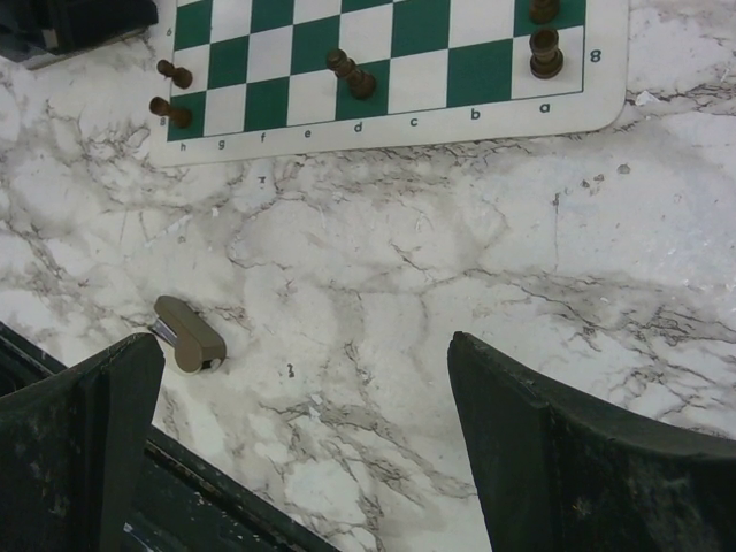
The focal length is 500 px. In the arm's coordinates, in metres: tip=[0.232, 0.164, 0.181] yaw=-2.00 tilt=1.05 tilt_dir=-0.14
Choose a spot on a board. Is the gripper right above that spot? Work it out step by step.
Board: pixel (441, 48)
Spot straight below the gripper: (438, 336)
Error right in the picture ≈ 0.011 m
Error up in the picture ≈ 0.175 m
Picture right, in the arm's axes = (cos(yaw), sin(yaw)) = (cos(-2.00), sin(-2.00)) = (-0.416, -0.909)
Picture up, in the arm's axes = (-sin(yaw), cos(yaw)) = (0.909, -0.416)
Move = error right * picture right + error up * picture up = 0.011 * (-0.416, -0.909) + 0.175 * (0.909, -0.416) = (0.154, -0.083) m
New position = tip + move = (0.232, 0.164) + (0.154, -0.083) = (0.386, 0.081) m
Length of the move = sqrt(0.154^2 + (-0.083)^2) = 0.175 m
Lined up (within 0.02 m)? 0.175 >= 0.02, so no
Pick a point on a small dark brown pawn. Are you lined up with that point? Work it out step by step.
Small dark brown pawn: pixel (179, 115)
Spot straight below the gripper: (438, 336)
Error right in the picture ≈ -0.185 m
Error up in the picture ≈ 0.168 m
Picture right, in the arm's axes = (cos(yaw), sin(yaw)) = (cos(-2.00), sin(-2.00)) = (-0.416, -0.909)
Picture up, in the arm's axes = (-sin(yaw), cos(yaw)) = (0.909, -0.416)
Move = error right * picture right + error up * picture up = -0.185 * (-0.416, -0.909) + 0.168 * (0.909, -0.416) = (0.230, 0.098) m
New position = tip + move = (0.232, 0.164) + (0.230, 0.098) = (0.462, 0.262) m
Length of the move = sqrt(0.230^2 + 0.098^2) = 0.250 m
Lined up (within 0.02 m)? 0.250 >= 0.02, so no
